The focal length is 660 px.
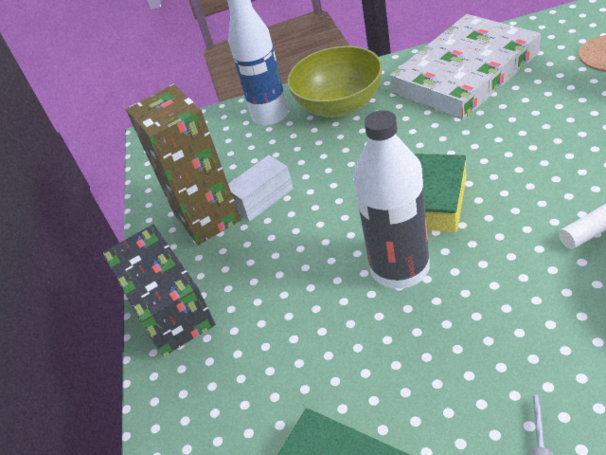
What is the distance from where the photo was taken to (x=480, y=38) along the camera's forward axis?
1013 millimetres

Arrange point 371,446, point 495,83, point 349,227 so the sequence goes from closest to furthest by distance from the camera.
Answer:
point 371,446 → point 349,227 → point 495,83

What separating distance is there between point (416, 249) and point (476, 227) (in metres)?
0.120

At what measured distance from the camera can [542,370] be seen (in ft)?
2.156

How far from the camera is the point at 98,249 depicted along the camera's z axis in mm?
1133

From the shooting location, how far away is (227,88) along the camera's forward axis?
2.007 meters

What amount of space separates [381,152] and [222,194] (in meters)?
0.271

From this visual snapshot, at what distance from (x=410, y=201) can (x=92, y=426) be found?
0.551 meters

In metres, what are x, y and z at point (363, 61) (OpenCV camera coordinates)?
(0.092, -0.256, 1.024)

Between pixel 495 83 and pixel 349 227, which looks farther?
pixel 495 83

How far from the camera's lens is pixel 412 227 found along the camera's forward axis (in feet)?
2.275

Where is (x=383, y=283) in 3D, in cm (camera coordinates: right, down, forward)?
(9.2, 6.4, 76.1)

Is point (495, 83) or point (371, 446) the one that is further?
point (495, 83)

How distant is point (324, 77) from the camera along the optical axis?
104.7cm

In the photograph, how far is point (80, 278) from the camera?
101.2 centimetres

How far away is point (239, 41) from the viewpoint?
923mm

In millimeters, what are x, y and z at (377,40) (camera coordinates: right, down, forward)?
(256, -645, 2293)

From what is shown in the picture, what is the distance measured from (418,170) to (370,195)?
0.053 meters

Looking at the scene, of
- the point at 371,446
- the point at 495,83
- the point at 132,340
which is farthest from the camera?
the point at 495,83

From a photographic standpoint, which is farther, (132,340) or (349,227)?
(349,227)

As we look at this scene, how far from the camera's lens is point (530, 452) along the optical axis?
59.1cm

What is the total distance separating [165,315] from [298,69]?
0.480 meters

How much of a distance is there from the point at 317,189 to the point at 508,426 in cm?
40.1
